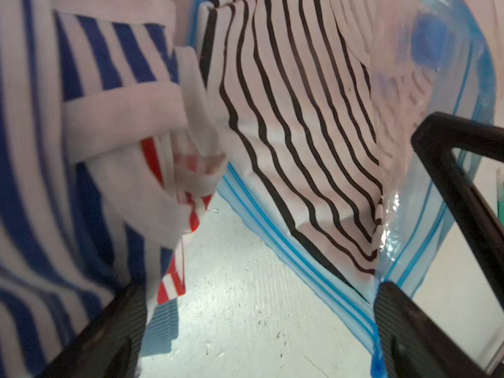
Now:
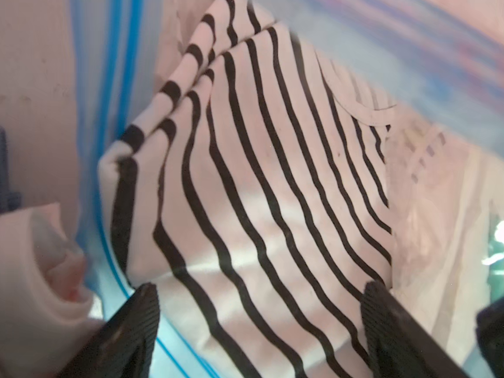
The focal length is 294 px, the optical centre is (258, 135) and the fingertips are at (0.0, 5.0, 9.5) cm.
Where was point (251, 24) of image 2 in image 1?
out of view
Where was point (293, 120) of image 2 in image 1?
[313, 53]
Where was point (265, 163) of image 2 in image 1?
[291, 77]
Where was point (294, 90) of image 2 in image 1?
[314, 32]
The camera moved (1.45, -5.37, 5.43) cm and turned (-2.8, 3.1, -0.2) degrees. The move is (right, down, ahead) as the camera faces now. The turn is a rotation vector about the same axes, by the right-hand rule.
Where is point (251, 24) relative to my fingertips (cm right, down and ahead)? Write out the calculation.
In image 1: out of view, so can't triangulate
Estimated depth ≈ 15.8 cm
Right of the camera ≈ -0.4 cm
Down from the camera ≈ -5.6 cm
From the fingertips = (right, down, depth) − fingertips = (-0.4, -5.6, 15.8) − (0.0, 5.0, 9.5) = (-0.4, -10.6, 6.3) cm
Between the fingers? no
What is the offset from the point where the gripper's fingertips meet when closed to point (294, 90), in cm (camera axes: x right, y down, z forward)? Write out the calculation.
In image 1: (314, 32)
Lens distortion: small, but non-square pixels can throw off triangulation
Estimated depth ≈ 17.8 cm
Right of the camera ≈ 2.2 cm
Down from the camera ≈ -2.5 cm
From the fingertips = (right, down, depth) − fingertips = (2.2, -2.5, 17.8) − (0.0, 5.0, 9.5) = (2.2, -7.5, 8.3) cm
Between the fingers? no
